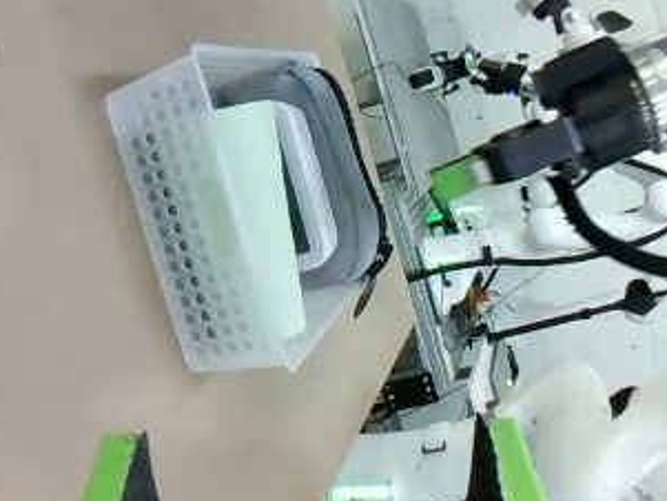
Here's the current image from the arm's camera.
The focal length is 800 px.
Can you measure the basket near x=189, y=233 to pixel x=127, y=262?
Looks like 43 mm.
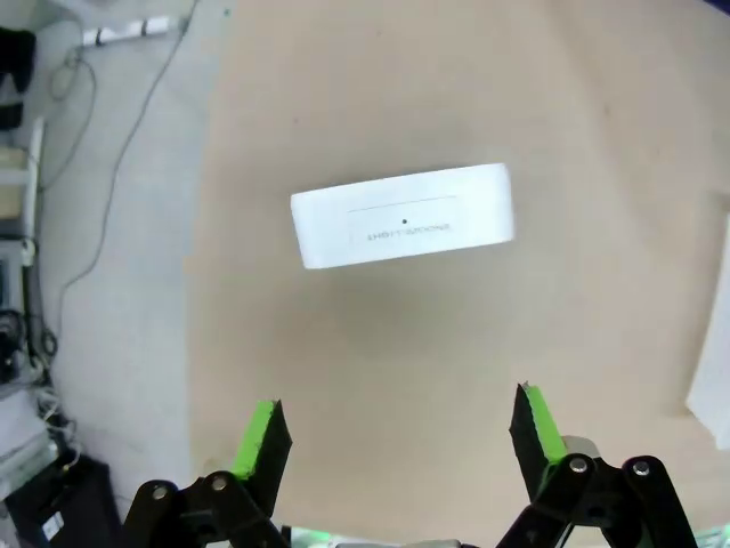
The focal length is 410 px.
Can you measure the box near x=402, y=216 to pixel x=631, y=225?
Looks like 208 mm.
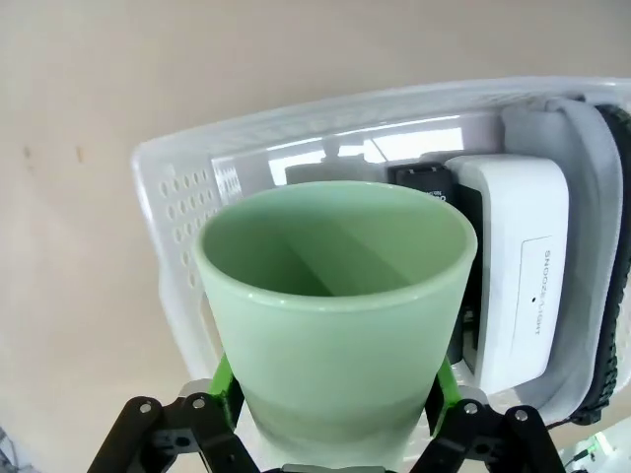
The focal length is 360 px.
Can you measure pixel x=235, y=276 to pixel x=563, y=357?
Looks like 182 mm.
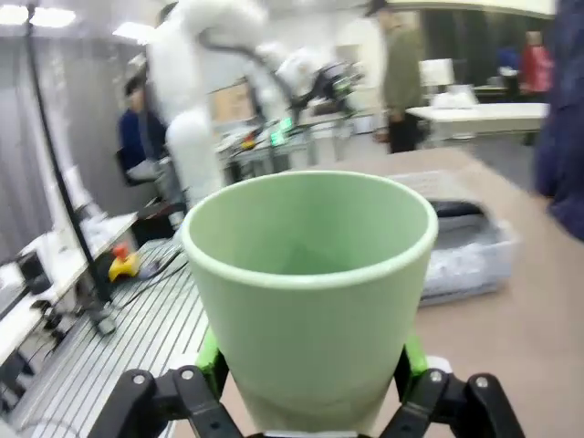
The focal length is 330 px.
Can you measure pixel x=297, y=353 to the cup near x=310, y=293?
Looks like 23 mm.
